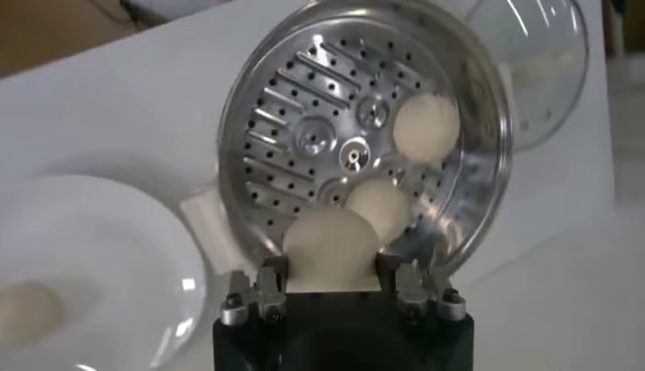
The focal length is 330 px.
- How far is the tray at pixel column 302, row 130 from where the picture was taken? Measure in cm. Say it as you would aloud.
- thirty-six centimetres
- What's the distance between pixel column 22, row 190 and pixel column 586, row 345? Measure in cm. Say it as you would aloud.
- one hundred seven centimetres
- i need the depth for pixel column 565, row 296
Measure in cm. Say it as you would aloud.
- seventy centimetres
